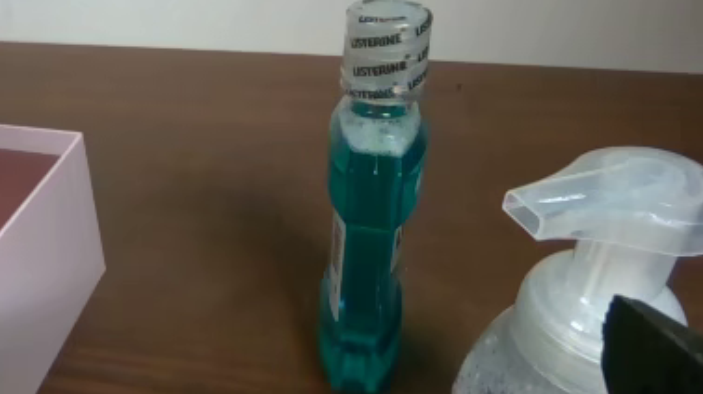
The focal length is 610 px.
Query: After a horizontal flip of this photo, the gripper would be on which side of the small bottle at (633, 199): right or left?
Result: right
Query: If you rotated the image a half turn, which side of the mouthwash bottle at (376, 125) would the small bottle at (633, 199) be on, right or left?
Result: left
